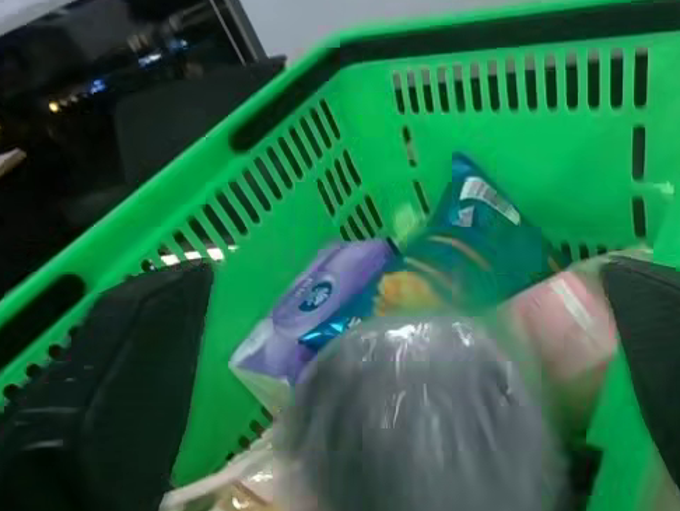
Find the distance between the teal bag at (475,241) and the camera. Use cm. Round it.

It's about 28 cm away.

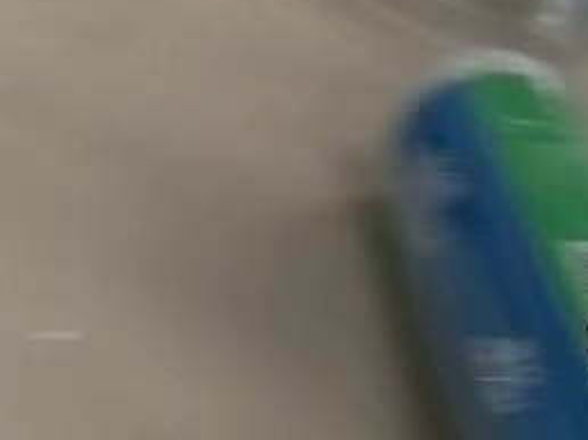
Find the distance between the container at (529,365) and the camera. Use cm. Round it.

It's about 19 cm away.

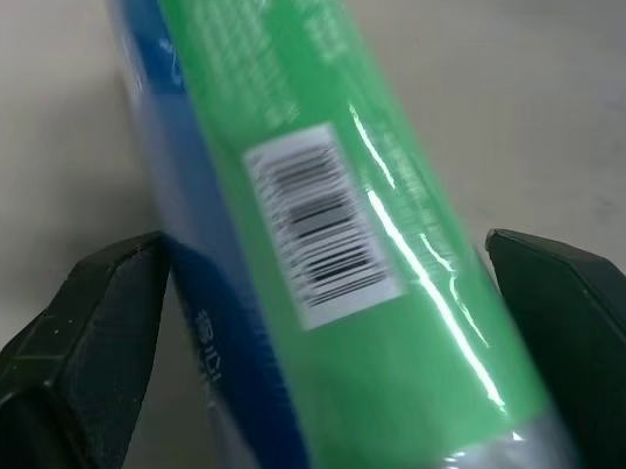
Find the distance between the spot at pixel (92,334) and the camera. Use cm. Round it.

It's about 6 cm away.

